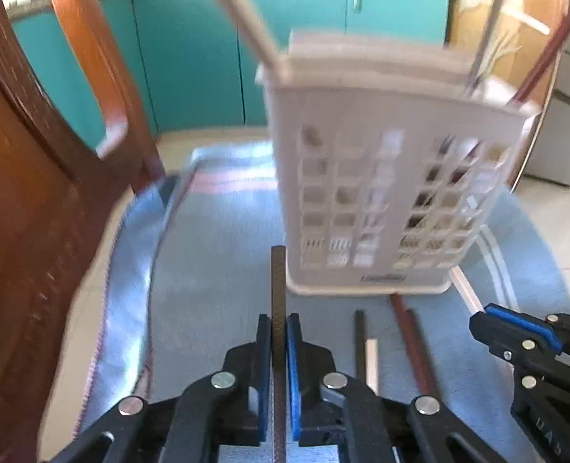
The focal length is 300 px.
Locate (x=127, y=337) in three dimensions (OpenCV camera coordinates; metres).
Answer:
(-0.119, 0.079, 0.191)

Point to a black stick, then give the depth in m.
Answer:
(358,340), 0.192 m

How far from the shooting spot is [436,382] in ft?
0.54

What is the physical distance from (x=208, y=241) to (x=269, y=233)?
5.5 cm

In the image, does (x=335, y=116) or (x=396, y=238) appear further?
(x=396, y=238)

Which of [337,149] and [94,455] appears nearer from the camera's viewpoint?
[94,455]

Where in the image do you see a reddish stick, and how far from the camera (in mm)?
(411,340), 188 mm

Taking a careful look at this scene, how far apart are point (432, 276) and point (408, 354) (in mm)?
64

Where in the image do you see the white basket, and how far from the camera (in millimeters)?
(391, 170), 147 millimeters

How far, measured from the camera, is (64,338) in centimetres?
13.9

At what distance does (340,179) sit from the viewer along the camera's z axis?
0.504 ft

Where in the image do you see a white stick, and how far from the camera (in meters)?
[371,364], 0.178 meters

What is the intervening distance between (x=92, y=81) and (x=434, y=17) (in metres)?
1.25

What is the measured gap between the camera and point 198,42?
994 mm

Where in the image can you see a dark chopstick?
(278, 296)

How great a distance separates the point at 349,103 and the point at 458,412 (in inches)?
7.84

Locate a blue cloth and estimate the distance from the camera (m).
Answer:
(212,253), 0.247 m

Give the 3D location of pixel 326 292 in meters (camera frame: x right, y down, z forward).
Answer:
(0.032, 0.047, 0.223)

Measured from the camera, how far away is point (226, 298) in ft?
0.72

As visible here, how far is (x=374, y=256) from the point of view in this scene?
197 mm

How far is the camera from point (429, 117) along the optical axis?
0.406 ft

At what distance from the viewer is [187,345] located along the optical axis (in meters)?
0.19

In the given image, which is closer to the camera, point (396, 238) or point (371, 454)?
point (371, 454)
